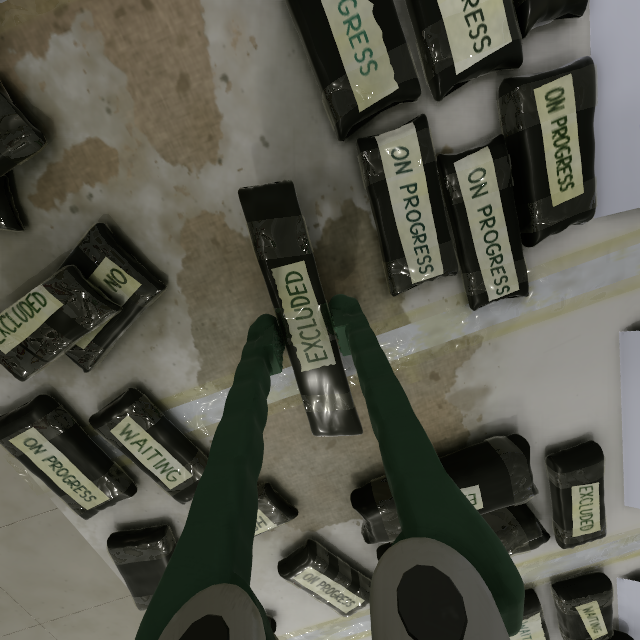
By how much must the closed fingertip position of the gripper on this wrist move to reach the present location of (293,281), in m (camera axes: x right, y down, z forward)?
(-0.006, -0.024, -0.019)

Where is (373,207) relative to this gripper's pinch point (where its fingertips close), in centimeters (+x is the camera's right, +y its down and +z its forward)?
(4.5, -7.9, 1.1)

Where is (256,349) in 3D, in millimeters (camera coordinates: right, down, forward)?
(-32, 15, 137)

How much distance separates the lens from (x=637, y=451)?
264mm

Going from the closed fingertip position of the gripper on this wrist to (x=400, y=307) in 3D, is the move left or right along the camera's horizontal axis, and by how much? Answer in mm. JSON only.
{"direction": "right", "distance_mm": 73}

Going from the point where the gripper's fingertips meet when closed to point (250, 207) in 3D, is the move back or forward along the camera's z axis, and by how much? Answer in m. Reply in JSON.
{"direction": "back", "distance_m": 0.030}

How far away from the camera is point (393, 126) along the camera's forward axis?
0.594 feet

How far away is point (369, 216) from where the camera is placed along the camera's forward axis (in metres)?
0.196

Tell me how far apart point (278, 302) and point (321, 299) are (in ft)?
0.082

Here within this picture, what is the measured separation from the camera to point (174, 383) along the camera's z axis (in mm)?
225

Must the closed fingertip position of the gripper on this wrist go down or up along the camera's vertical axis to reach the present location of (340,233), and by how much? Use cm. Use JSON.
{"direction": "up", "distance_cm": 6.5}

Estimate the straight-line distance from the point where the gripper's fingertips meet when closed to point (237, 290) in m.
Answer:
0.068

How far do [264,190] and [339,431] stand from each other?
15.6 cm

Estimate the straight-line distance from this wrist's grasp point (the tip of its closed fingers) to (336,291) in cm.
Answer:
4.9

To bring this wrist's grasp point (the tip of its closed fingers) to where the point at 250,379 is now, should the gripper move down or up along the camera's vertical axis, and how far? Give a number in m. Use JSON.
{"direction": "down", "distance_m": 0.023}

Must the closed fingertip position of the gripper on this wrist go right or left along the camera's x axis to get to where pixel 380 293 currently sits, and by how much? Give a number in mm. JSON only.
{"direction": "right", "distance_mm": 56}

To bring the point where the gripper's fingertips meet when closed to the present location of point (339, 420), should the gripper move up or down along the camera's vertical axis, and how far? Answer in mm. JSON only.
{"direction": "down", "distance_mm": 65}

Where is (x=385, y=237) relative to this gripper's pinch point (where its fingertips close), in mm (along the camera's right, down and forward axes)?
(54, -59, 14)

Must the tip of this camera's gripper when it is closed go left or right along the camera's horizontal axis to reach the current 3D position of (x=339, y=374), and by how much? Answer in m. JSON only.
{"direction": "right", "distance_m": 0.021}

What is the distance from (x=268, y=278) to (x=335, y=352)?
60 millimetres
